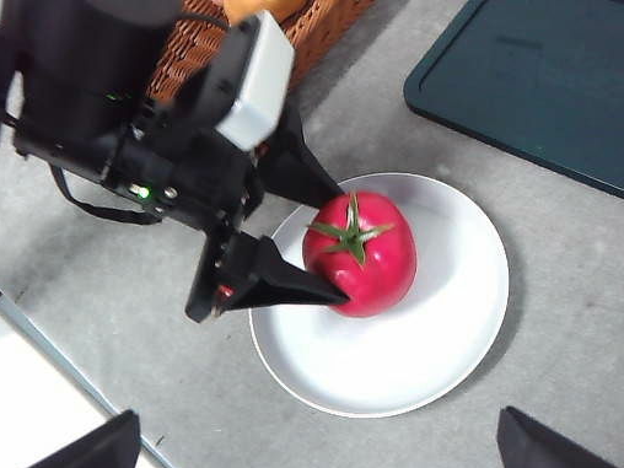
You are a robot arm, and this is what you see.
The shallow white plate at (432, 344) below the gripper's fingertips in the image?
No.
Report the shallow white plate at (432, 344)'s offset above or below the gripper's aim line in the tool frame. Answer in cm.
Go 9.4 centimetres down.
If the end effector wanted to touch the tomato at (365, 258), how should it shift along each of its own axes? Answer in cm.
You'd move 2.7 centimetres right, 2.9 centimetres down and 21.5 centimetres forward.
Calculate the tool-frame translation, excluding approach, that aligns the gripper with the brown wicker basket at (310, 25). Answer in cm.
You'd move 0.7 centimetres left and 11.1 centimetres up.
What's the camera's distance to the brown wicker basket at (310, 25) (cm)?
43.9 centimetres, roughly.
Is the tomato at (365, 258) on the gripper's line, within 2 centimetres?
no
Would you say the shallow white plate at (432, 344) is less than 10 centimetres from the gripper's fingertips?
no
